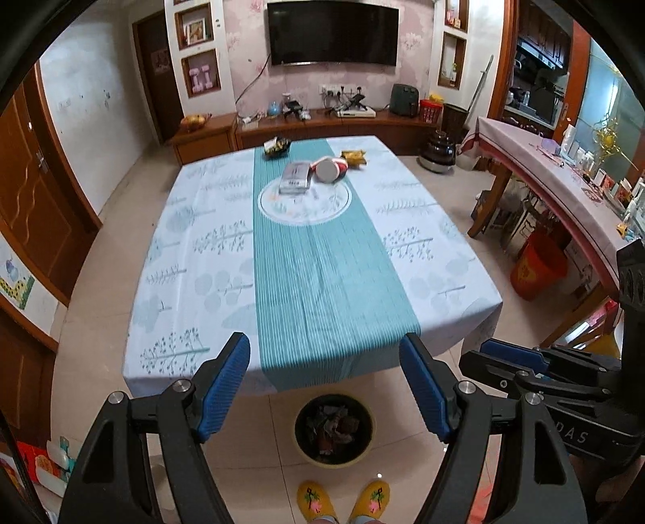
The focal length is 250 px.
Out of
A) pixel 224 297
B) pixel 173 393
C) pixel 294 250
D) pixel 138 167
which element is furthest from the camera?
pixel 138 167

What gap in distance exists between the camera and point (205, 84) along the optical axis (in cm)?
141.1

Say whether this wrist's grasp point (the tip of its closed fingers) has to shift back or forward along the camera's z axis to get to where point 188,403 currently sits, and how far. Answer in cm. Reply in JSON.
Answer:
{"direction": "back", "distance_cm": 6.3}

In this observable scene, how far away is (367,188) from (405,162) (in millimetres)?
1742

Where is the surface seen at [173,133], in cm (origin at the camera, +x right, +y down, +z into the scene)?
(-211.0, -198.2, 265.7)

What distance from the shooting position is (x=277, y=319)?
0.35m

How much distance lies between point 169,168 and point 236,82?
116.4 centimetres

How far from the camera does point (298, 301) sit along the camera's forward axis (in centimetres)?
36.6

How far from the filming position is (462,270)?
0.39 metres

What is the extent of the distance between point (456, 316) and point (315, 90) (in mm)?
2187

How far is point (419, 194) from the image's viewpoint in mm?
531

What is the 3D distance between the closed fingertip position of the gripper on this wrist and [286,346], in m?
0.21

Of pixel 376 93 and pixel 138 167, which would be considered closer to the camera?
pixel 376 93

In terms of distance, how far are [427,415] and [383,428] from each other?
892 mm

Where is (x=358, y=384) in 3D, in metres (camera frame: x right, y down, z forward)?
(0.142, 0.433, 0.883)

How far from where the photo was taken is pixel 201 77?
1356mm

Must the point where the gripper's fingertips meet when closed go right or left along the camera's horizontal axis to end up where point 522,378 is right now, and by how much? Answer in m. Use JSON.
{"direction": "right", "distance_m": 0.110}

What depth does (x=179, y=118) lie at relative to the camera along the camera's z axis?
251.9 centimetres

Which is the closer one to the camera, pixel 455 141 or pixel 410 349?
pixel 410 349

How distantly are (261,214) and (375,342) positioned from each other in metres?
0.33

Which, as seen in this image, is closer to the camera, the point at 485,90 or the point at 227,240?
the point at 227,240

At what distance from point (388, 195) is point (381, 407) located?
0.75 metres

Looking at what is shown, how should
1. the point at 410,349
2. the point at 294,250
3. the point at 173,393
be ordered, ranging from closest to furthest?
the point at 173,393
the point at 410,349
the point at 294,250

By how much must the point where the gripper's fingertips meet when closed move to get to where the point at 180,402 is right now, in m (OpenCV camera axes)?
(-0.047, 0.009, -0.066)

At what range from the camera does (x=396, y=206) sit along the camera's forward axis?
19.71 inches

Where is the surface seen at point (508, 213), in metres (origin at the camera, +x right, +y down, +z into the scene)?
(1.218, -0.387, 1.244)

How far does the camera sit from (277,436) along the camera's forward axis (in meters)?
0.77
